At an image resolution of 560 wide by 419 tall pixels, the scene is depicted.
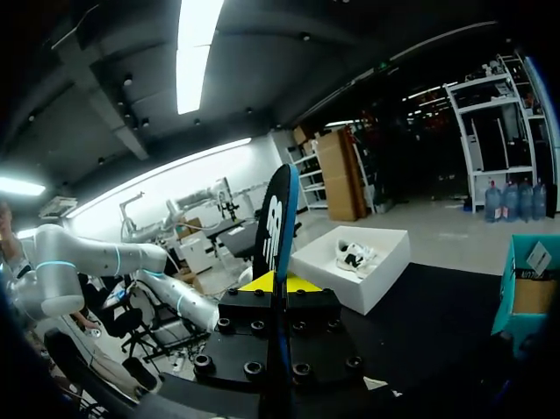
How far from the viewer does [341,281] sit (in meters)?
0.495

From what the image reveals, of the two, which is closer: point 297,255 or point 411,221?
point 297,255

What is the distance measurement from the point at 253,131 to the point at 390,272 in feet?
16.634

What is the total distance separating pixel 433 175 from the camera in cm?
290.6

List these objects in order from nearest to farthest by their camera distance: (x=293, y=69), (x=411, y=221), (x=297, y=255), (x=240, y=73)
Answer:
1. (x=297, y=255)
2. (x=411, y=221)
3. (x=240, y=73)
4. (x=293, y=69)

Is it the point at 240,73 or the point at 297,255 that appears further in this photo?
the point at 240,73

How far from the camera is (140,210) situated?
3610mm

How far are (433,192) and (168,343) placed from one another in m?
4.759

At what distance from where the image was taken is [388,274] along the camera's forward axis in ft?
1.610

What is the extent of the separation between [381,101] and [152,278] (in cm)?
476.1

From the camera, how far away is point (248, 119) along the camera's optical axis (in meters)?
4.761

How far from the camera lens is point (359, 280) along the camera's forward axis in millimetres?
632

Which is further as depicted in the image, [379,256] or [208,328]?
[379,256]

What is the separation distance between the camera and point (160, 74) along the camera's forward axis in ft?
5.793

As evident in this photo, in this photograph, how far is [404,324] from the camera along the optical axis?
13.53 inches

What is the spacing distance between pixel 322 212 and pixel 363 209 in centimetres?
145.8

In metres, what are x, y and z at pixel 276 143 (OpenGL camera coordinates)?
(-0.116, 1.887, -5.071)

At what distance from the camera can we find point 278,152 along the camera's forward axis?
5.097 meters

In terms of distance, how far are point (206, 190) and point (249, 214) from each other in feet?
8.199

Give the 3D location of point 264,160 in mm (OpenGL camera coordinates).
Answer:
(-424, 1336, -4978)

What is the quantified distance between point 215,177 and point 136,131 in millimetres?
2310

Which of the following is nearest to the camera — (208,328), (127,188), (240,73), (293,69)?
(208,328)

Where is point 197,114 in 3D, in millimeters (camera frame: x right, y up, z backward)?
(-1935, 2227, -3654)
